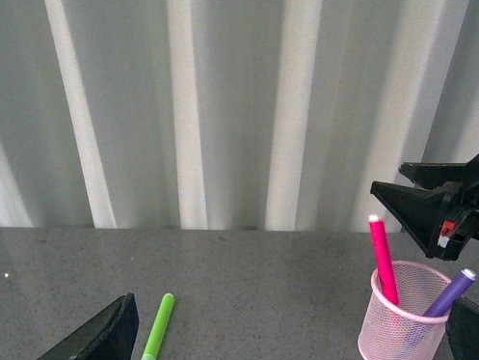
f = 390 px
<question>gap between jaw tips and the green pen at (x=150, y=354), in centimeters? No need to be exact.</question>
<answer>35cm</answer>
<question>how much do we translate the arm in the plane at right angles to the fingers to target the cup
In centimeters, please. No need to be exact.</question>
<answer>14cm to the right; 21cm down</answer>
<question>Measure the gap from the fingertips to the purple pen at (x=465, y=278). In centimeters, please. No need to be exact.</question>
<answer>31cm</answer>
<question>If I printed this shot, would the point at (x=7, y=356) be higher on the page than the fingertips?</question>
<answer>no</answer>
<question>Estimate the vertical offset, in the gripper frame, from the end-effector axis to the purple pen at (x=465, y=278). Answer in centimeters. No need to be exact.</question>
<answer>15cm down</answer>
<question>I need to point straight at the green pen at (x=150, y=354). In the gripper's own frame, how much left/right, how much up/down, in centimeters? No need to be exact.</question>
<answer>12cm to the left; 25cm down</answer>
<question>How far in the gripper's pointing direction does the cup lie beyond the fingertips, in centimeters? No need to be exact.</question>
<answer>20cm</answer>
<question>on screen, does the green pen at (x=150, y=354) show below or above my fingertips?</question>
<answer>below</answer>
